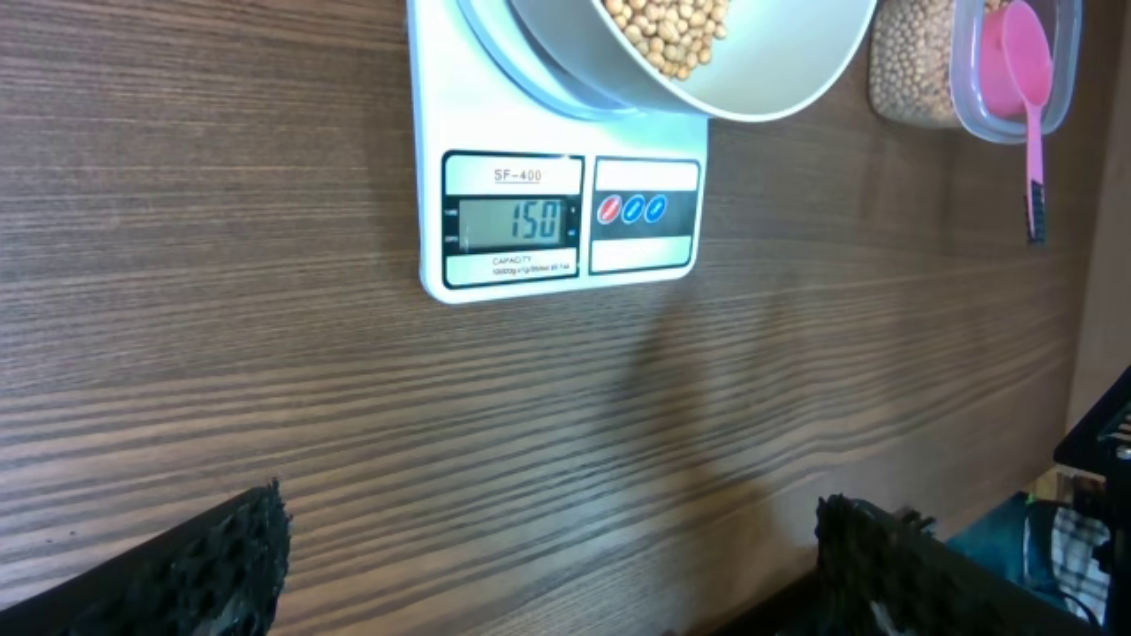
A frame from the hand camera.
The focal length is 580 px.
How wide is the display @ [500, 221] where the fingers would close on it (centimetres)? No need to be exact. To fit around the display @ [500, 221], the fingers should spread 2cm.
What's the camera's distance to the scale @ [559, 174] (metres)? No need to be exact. From where the picture was taken, the scale @ [559, 174] is about 0.25m away.
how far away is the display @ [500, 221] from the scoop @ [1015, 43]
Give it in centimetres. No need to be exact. The distance separating the scoop @ [1015, 43] and the display @ [500, 221] is roughly 38cm.
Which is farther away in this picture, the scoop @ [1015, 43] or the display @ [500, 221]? Comparing the scoop @ [1015, 43] with the display @ [500, 221], the object at greater depth is the scoop.
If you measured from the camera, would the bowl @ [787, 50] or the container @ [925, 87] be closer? Of the bowl @ [787, 50] and the container @ [925, 87], the lower depth value goes to the bowl.
